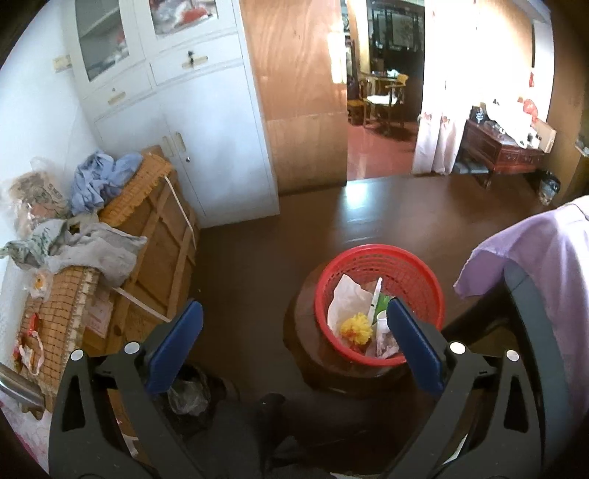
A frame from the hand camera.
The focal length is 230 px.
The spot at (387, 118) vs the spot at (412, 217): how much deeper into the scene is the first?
125.8 cm behind.
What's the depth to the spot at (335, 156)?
Looks like 146.4 cm.
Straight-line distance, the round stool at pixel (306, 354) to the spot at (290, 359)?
About 38.9 cm apart.
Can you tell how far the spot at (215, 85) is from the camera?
Around 71.7 cm.
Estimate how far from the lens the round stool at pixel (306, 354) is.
Looks like 43.6 cm.
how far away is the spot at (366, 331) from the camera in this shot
Looks like 31.8 cm.
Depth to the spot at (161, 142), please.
Roughly 84.0 cm from the viewpoint.
